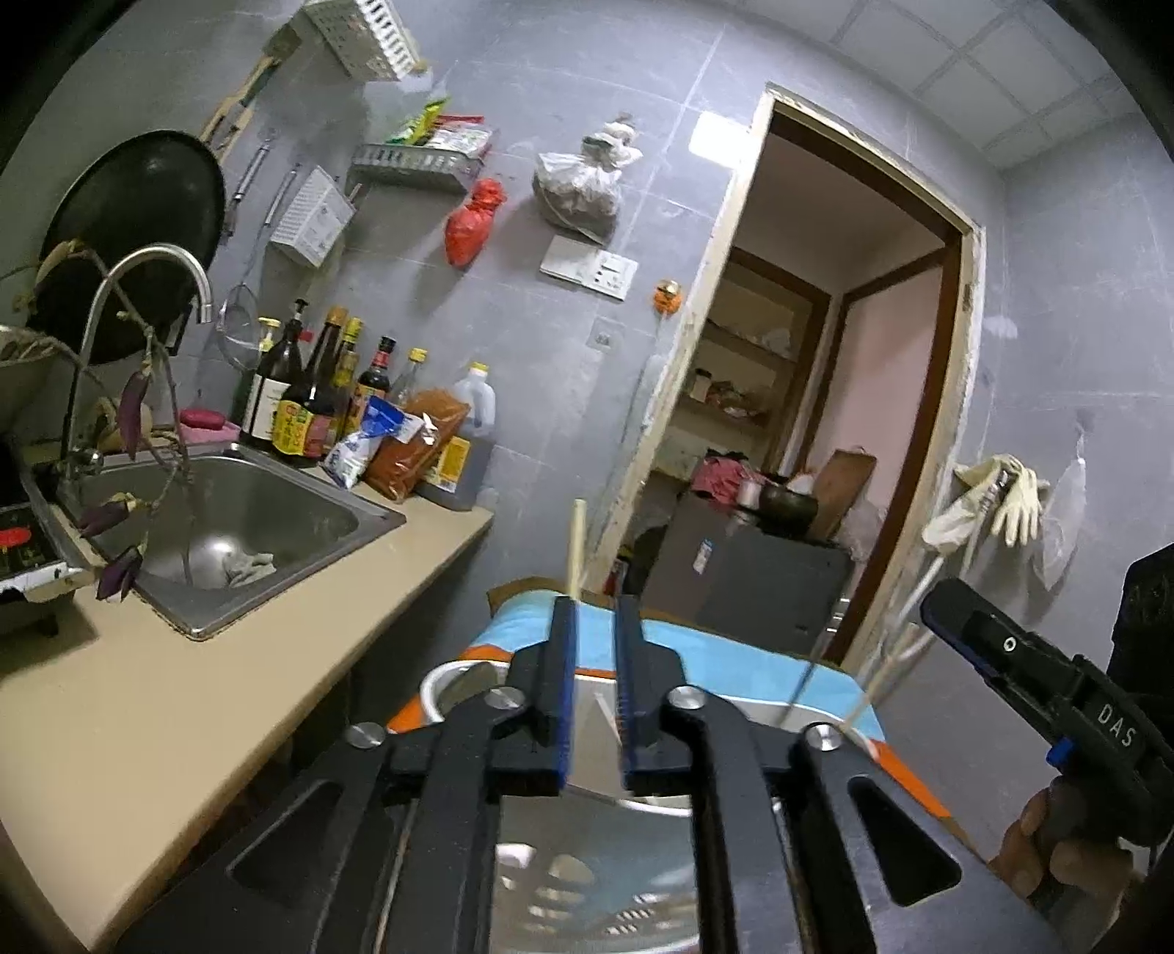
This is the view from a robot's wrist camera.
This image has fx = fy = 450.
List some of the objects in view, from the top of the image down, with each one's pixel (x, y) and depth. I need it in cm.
white plastic basket: [318, 213], 56.5 cm
red plastic bag: [468, 228], 70.0 cm
white plastic jug: [474, 390], 74.7 cm
blue white plastic packet: [345, 464], 63.6 cm
brown seasoning bag: [396, 467], 68.0 cm
red plastic bag: [720, 477], 185.7 cm
stainless steel sink: [246, 501], 54.7 cm

